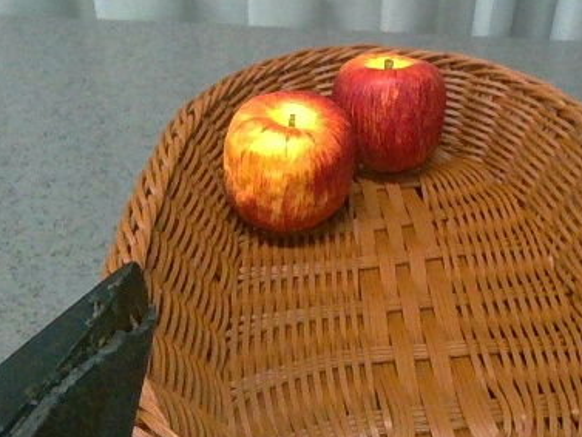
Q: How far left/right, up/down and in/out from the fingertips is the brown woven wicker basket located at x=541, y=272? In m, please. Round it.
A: 0.09 meters right; 0.14 meters down; 0.16 meters forward
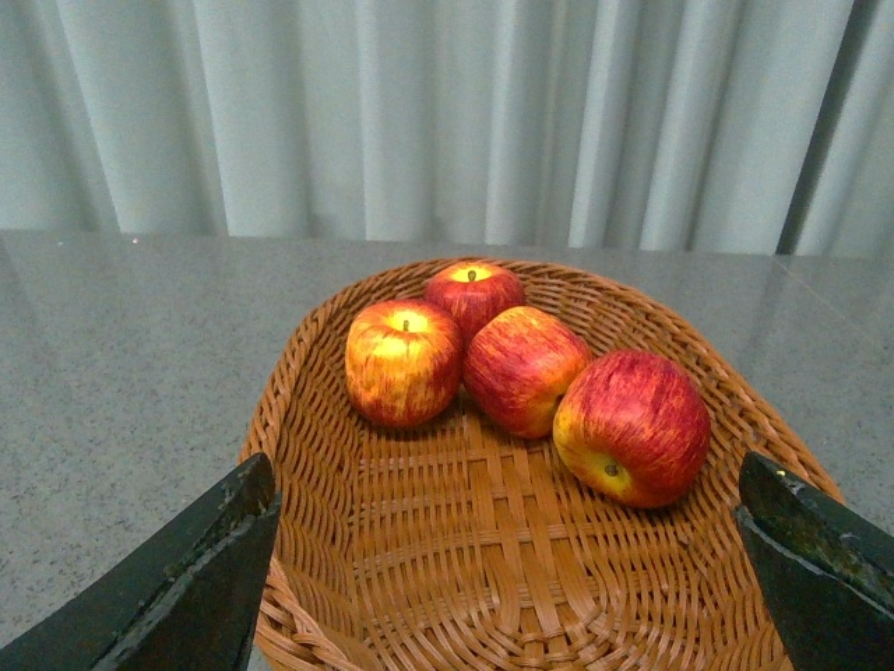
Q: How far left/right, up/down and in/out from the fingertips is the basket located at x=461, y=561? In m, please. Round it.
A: 0.00 meters left; 0.14 meters down; 0.09 meters forward
